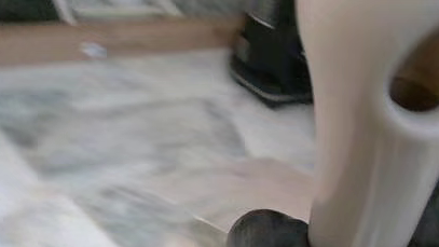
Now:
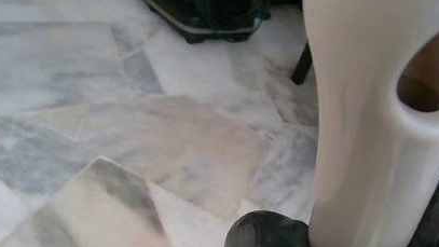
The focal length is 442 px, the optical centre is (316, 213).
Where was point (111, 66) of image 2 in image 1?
[205, 135]
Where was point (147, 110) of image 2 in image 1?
[235, 172]
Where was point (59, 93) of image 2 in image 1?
[161, 162]
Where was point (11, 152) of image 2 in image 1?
[122, 216]
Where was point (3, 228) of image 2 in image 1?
out of view
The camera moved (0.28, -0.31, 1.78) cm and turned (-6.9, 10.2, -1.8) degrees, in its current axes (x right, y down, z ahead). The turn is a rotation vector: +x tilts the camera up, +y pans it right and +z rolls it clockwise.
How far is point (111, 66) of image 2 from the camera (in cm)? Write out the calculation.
In image 1: (205, 135)
Lens distortion: small
Without the rotation = (205, 135) rotated by (6.9, -10.2, 1.8) degrees = (115, 66)
Disparity in x = 115 - 111 = 4 px, too small to triangulate
Estimated depth ~ 116.5 cm
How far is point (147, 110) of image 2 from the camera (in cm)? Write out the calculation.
In image 1: (235, 172)
Lens distortion: small
Without the rotation = (235, 172) rotated by (6.9, -10.2, 1.8) degrees = (150, 110)
Disparity in x = 150 - 147 = 3 px, too small to triangulate
Estimated depth ~ 112.8 cm
